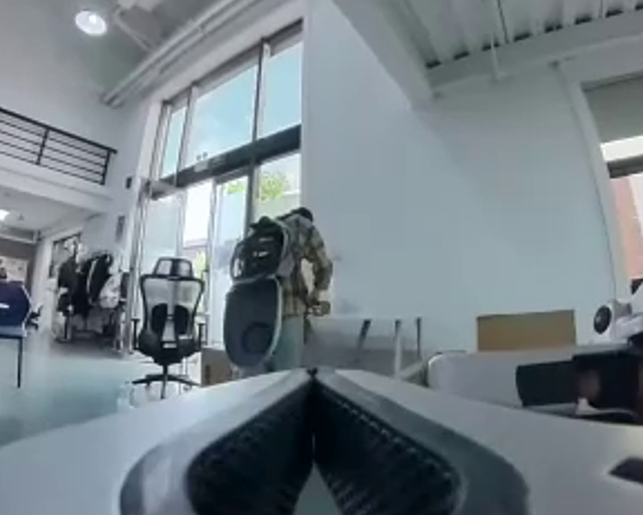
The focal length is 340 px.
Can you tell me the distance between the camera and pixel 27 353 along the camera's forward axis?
9.998 feet

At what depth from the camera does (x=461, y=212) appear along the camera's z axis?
2.198 m

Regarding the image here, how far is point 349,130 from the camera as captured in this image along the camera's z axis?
2744 mm

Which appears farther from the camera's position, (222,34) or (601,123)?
(222,34)

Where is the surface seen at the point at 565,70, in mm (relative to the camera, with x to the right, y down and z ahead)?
(1714, -1227, 1817)

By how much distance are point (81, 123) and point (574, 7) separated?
6909 mm

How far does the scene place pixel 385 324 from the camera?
7.423ft

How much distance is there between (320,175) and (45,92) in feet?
17.385

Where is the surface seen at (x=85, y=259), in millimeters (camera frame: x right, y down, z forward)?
(-3576, 132, 4522)

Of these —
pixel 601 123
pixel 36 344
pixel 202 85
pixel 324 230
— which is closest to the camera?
pixel 601 123

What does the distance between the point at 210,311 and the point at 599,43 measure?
171.19 inches

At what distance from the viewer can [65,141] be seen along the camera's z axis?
464.4 centimetres

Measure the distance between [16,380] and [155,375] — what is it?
1161 mm

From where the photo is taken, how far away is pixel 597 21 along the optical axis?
158.1 centimetres

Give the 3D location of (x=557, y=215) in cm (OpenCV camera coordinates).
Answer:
(146.6, -22.2, 186.3)

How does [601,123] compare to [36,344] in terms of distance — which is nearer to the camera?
[601,123]

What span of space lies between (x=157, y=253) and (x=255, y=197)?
5.374 ft

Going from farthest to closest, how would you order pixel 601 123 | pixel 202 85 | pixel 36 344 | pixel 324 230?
pixel 202 85 > pixel 36 344 > pixel 324 230 > pixel 601 123

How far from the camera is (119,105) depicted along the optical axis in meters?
5.439

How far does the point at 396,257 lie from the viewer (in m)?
2.428

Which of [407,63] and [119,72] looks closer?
[407,63]

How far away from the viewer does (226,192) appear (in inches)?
157.36

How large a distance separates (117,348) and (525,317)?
4.605m
